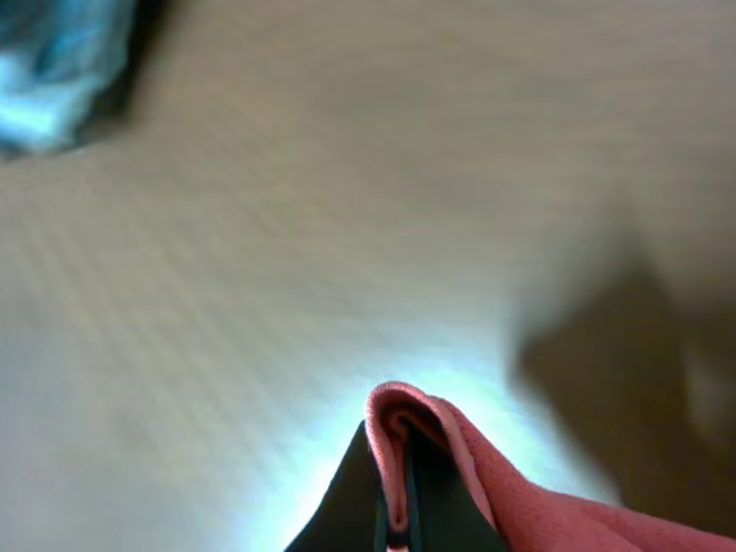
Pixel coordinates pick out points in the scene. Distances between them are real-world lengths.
The distance of pixel (456, 80) from pixel (244, 328) is about 3.9 inches.
Measured from the camera, pixel (417, 425) is 3.4 inches away.
The Euclidean distance from pixel (402, 63) to pixel (238, 247) measures 3.1 inches.
Seen from the camera, pixel (402, 63) lies at a depth of 5.4 inches.
The nearer to the camera, of pixel (166, 287) and pixel (456, 80), is pixel (456, 80).
